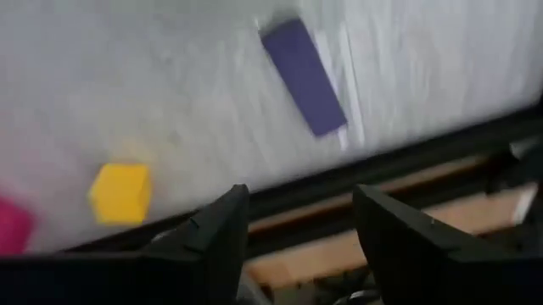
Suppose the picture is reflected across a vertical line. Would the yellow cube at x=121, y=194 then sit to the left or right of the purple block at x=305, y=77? right
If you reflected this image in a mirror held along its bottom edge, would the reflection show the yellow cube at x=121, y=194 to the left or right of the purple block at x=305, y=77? left
